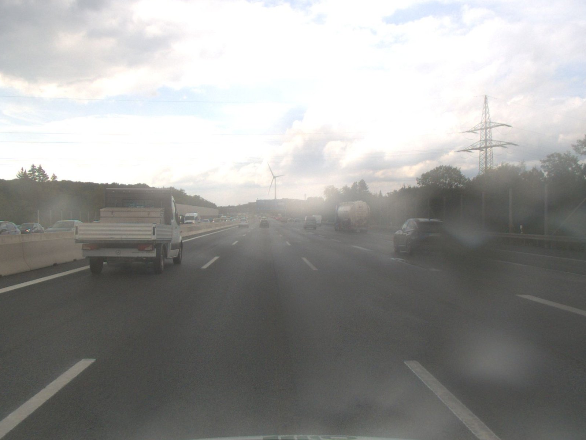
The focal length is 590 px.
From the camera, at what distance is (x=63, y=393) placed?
5191 millimetres

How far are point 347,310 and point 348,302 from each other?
0.78 meters

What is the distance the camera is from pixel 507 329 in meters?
8.50

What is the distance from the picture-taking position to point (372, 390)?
549 cm

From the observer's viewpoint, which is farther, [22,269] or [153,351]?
[22,269]

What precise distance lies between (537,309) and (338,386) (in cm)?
631

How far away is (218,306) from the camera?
10.6 metres

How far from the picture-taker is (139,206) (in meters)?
15.8

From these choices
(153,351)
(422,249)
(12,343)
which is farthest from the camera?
(422,249)

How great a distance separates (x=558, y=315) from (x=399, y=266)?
35.0 ft

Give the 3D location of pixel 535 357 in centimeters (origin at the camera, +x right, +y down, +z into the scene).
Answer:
(276, 150, 682)

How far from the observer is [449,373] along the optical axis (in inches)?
235

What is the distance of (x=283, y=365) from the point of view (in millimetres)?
6220

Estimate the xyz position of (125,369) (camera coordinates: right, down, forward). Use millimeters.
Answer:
(-1731, 1465, 6075)

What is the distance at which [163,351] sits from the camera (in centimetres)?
680

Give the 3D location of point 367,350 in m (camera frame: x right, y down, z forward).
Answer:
(0.89, 1.49, 7.09)

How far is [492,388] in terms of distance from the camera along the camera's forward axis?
5.58m

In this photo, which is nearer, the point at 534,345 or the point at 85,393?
the point at 85,393

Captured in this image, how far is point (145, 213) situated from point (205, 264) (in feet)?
19.0

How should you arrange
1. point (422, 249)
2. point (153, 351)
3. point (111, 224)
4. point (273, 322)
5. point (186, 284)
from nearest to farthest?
1. point (153, 351)
2. point (273, 322)
3. point (186, 284)
4. point (111, 224)
5. point (422, 249)

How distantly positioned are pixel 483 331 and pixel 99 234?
28.5 feet

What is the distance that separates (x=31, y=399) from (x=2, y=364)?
1.42 m
